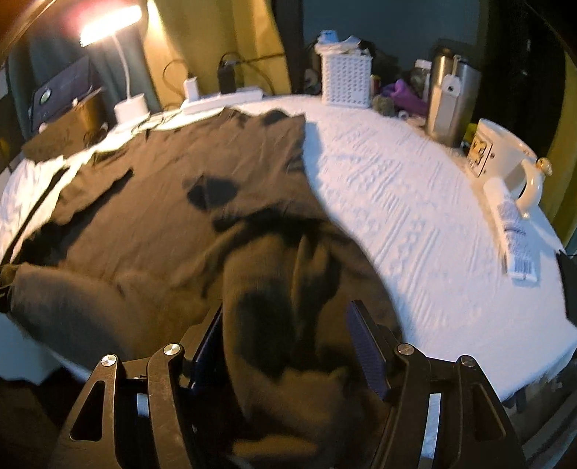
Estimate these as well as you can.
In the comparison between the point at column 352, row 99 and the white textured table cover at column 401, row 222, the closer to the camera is the white textured table cover at column 401, row 222.
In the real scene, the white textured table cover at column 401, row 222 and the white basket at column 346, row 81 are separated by 13.4 inches, point to point.
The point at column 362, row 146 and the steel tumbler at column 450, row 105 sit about 6.4 inches from each other.
